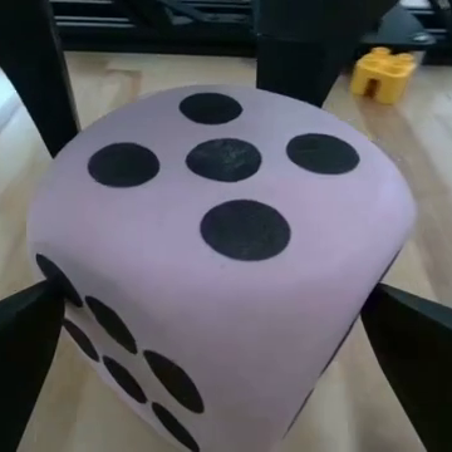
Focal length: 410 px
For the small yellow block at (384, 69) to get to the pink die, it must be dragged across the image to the left.
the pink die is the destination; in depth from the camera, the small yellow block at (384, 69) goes closer
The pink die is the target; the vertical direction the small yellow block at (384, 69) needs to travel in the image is down.
